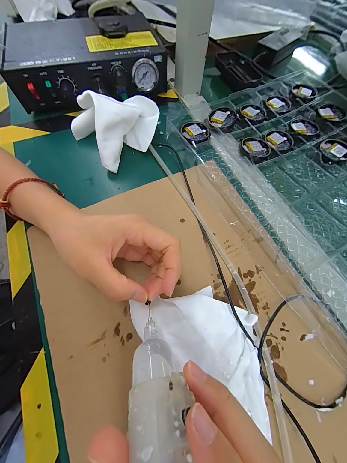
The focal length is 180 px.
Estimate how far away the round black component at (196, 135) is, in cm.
27.8
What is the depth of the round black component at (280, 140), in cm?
28.6
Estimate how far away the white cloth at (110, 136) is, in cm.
24.7
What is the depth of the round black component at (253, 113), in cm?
30.6
